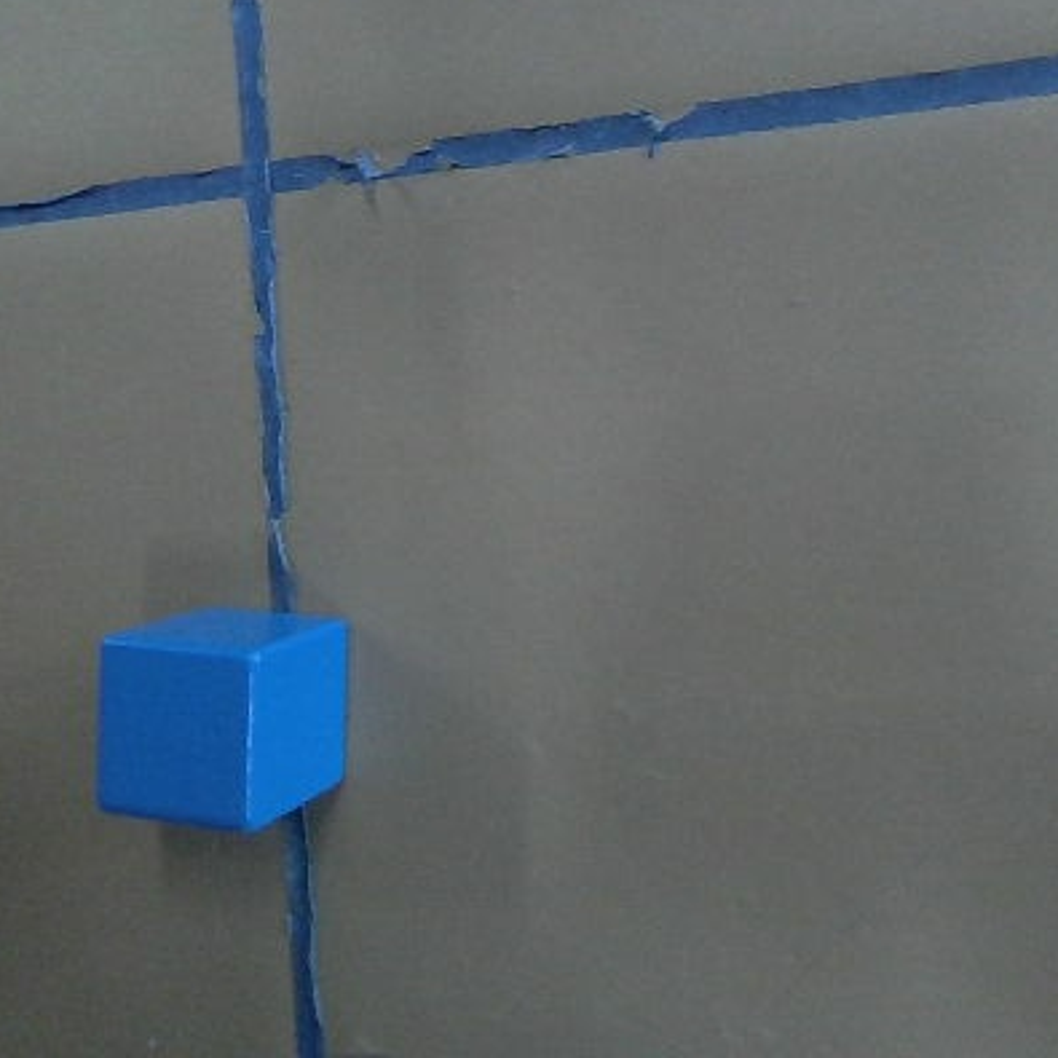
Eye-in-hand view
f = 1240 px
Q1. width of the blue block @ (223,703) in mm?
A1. 66 mm.

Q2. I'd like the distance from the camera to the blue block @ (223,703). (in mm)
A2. 327 mm.

